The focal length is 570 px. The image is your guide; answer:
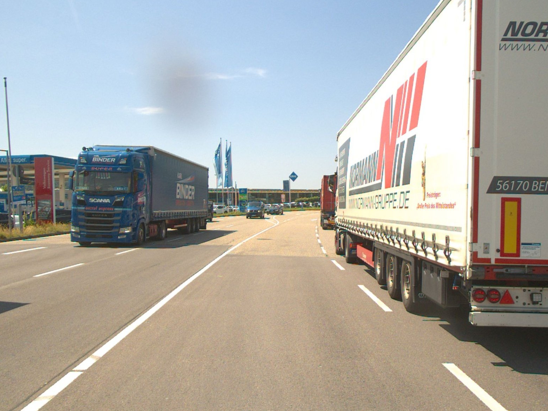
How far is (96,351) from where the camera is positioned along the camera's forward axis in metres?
6.15

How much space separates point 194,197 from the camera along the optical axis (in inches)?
1325

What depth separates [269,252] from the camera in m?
20.4

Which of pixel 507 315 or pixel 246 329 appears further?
pixel 246 329

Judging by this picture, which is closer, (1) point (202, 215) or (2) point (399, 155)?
(2) point (399, 155)

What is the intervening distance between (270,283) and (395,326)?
472 cm

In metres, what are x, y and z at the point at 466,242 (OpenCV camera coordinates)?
(1.96, 0.36, 5.76)

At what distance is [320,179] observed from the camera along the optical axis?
5008 centimetres

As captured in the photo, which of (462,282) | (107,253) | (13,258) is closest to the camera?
(462,282)

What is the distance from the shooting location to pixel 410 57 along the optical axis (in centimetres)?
855

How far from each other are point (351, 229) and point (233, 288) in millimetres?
5401

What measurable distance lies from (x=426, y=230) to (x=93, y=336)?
4333 mm

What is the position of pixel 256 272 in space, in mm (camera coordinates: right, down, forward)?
(-436, 1567, 14033)

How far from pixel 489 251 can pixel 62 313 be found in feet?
20.4

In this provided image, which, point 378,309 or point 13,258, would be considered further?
point 13,258

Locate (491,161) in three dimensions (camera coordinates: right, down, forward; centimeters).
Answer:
(199, -38, 517)

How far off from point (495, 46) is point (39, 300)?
804 centimetres

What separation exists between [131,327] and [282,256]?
38.2ft

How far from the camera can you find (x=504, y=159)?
5.26m

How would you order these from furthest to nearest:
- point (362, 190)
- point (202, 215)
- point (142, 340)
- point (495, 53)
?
point (202, 215), point (362, 190), point (142, 340), point (495, 53)

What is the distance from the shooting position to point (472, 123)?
5.55 m

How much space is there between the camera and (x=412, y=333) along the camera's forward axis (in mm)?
7068

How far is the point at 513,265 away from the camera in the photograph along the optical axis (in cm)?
506
